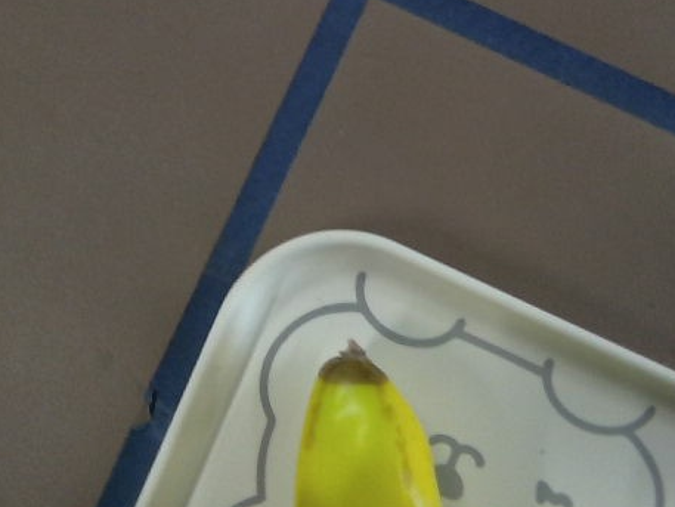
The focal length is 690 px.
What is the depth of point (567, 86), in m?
0.186
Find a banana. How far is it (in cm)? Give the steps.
Location: (367, 481)
Edges: (302, 444), (427, 444)
Span in pixels = 427 - 302 = 125 px
Actual span ~ 2.9 cm
Distance = focal length * actual span / span in pixels = 690 * 2.9 / 125 = 16.0 cm
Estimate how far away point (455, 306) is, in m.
0.183
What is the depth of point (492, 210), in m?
0.186
